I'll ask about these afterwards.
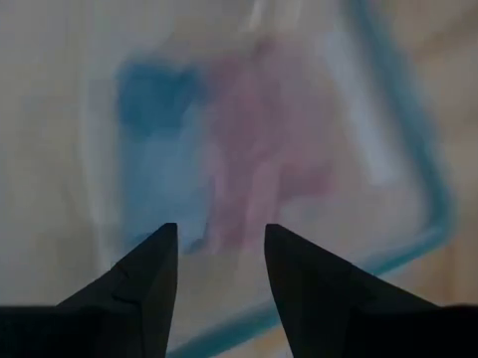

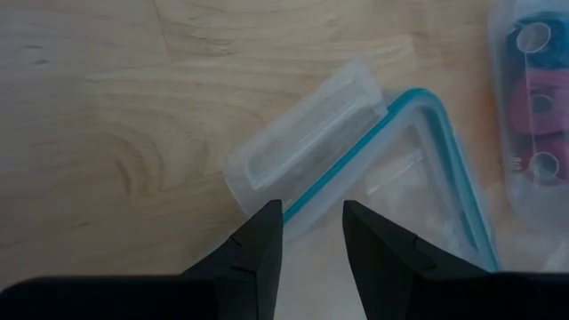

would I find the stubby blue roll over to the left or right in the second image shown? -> Right.
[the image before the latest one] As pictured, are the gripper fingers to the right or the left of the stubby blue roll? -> Right.
